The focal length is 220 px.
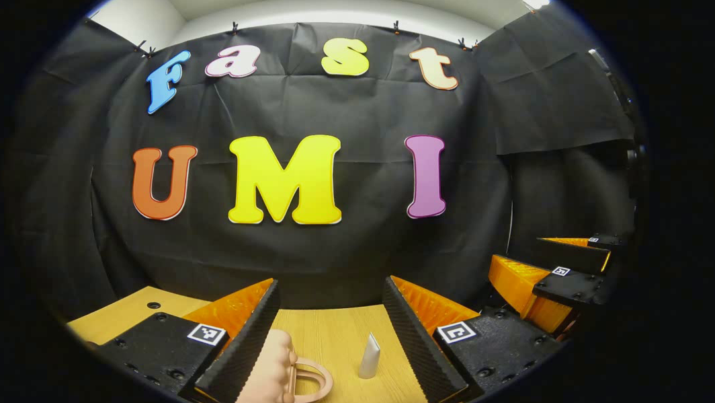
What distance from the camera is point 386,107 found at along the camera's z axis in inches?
24.47

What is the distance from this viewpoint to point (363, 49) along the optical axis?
24.03 inches

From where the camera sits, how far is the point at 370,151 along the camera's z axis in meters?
0.604

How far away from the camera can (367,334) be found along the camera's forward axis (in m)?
0.467

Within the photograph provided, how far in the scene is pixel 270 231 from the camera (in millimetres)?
548

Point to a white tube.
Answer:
(369, 356)

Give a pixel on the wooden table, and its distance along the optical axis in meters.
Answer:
[337, 334], 0.462 meters

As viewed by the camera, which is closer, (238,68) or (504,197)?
(238,68)

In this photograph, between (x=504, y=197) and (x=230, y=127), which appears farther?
(x=504, y=197)

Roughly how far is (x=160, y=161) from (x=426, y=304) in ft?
2.653

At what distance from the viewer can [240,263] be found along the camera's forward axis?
20.86 inches

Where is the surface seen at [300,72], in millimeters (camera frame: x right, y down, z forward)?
(-181, -491, 574)

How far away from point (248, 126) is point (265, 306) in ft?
2.007

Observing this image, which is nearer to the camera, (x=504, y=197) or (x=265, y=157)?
(x=265, y=157)

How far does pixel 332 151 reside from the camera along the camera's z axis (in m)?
0.577

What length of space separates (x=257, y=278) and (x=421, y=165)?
0.622 meters

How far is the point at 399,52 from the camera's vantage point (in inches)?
25.00

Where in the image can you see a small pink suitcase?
(270, 382)

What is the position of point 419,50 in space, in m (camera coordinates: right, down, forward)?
(0.283, -0.700, 0.644)

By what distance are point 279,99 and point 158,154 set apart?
48.0 cm
